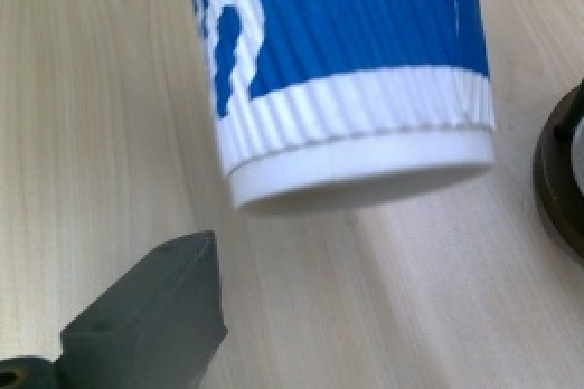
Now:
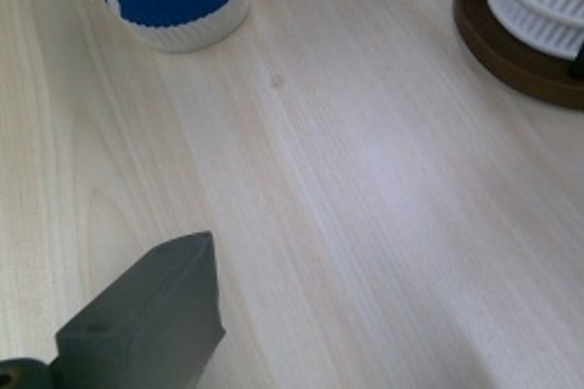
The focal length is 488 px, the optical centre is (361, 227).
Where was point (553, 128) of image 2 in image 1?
out of view
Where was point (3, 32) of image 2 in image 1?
[93, 124]
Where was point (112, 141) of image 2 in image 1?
hidden
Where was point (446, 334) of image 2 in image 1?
out of view
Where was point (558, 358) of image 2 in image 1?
out of view
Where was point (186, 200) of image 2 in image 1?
[253, 339]
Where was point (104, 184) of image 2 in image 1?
hidden
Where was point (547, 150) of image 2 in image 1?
out of view
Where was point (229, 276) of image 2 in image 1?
out of view
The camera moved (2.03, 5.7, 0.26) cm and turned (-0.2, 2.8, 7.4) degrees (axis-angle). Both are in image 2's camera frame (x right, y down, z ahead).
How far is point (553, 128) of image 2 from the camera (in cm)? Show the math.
Match in image 1: out of view, so can't triangulate
Depth ~ 18.3 cm
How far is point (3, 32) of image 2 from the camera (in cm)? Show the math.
Match in image 1: (93, 124)
Lens distortion: small
Without the rotation = (93, 124) rotated by (0.2, -2.8, -7.4) degrees = (49, 157)
Shift in y = 157 - 32 = 125 px
Pixels from centre = 157 - 227 = -70 px
Depth = (focal length * move down - pixels from centre * move ahead) / shift = (488 * 5.7 - (-70) * 0.26) / 125 = (2781.6 - (-18.2)) / 125 = 2799.8 / 125 = 22.4 cm
